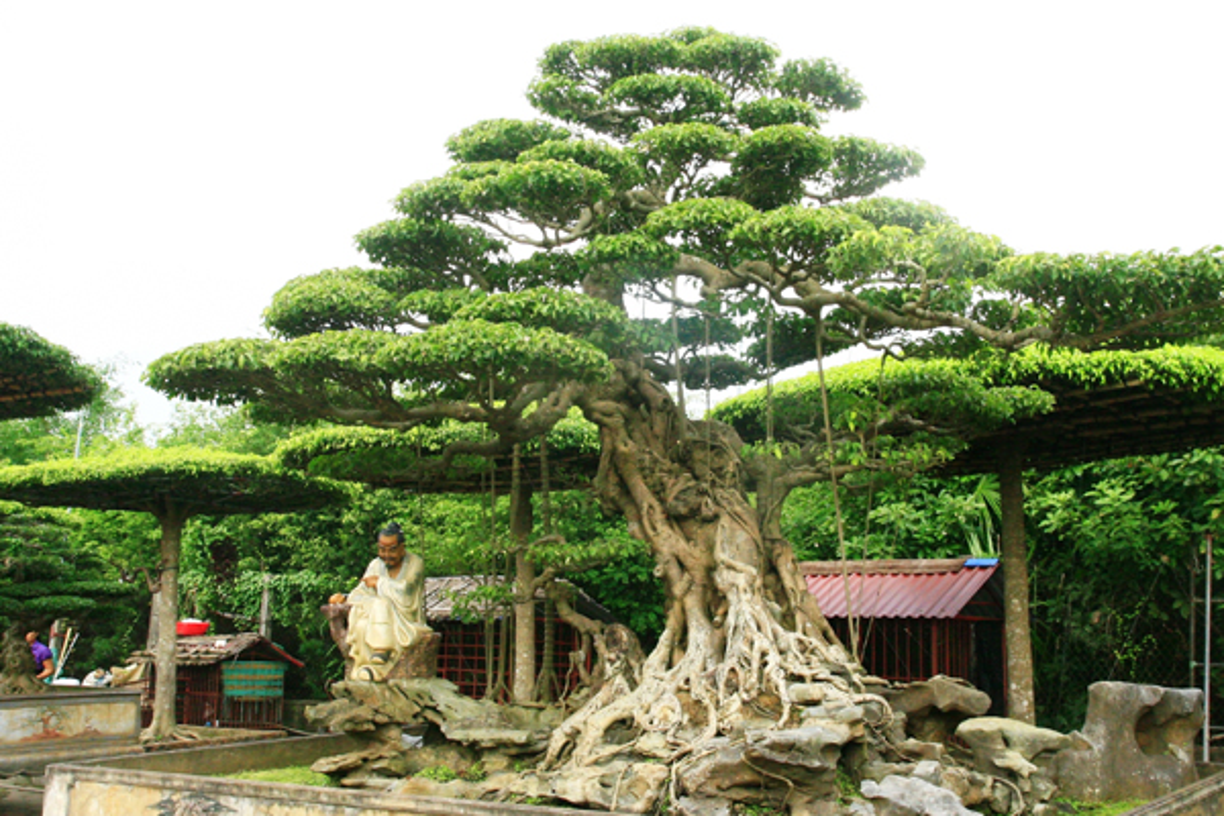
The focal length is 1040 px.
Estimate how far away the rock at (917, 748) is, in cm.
803.1
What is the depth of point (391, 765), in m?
8.85
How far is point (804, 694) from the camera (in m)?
8.01
